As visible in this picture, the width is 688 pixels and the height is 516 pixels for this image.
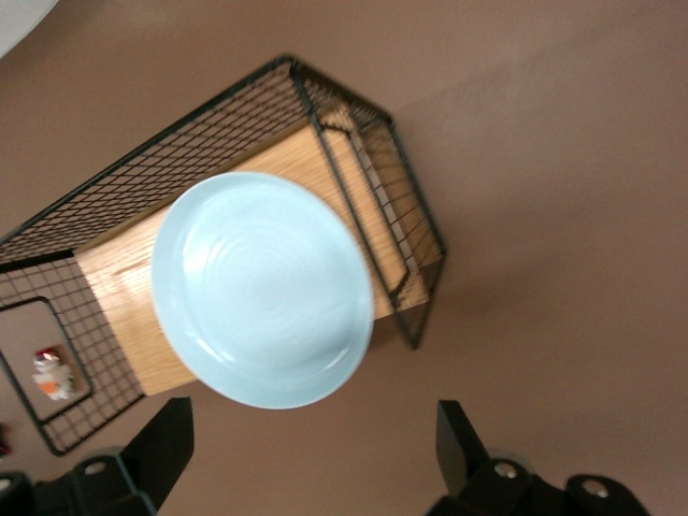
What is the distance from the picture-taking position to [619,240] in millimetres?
392

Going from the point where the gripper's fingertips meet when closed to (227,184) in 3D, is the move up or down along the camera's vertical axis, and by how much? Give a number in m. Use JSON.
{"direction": "up", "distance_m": 0.114}

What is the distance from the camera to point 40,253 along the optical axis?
36.9 cm

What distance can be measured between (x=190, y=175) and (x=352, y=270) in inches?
7.56

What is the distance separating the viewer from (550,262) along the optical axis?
1.357 feet

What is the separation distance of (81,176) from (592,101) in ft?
2.000

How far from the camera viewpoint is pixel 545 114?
386mm

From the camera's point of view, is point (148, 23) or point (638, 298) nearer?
point (638, 298)

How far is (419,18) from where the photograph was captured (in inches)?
15.65

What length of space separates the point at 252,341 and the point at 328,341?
64 millimetres

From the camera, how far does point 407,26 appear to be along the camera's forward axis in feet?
1.318

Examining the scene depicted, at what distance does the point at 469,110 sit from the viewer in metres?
0.404

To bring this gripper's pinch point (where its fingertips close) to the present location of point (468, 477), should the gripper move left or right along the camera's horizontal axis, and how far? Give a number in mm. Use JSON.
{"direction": "right", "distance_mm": 44}

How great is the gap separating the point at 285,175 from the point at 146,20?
1.098 feet

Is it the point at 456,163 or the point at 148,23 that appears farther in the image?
the point at 148,23

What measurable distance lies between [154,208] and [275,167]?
0.120 metres

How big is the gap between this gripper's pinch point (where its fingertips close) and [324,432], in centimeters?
40.8

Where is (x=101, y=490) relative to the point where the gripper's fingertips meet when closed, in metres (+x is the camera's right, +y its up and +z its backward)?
(-0.047, 0.005, 0.066)

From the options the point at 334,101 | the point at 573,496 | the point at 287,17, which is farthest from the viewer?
the point at 287,17

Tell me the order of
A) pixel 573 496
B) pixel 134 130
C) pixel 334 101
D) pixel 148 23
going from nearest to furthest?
pixel 573 496 < pixel 334 101 < pixel 148 23 < pixel 134 130

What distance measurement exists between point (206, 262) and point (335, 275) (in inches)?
4.19

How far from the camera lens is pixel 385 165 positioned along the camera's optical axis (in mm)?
318

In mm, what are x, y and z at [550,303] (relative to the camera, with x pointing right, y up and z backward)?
(208, -45, -422)

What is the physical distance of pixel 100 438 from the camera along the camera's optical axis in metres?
0.665

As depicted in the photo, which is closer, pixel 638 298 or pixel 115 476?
pixel 115 476

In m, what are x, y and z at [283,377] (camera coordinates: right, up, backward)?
(-0.050, -0.093, -0.327)

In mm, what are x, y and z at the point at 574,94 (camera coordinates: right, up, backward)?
(207, 151, -375)
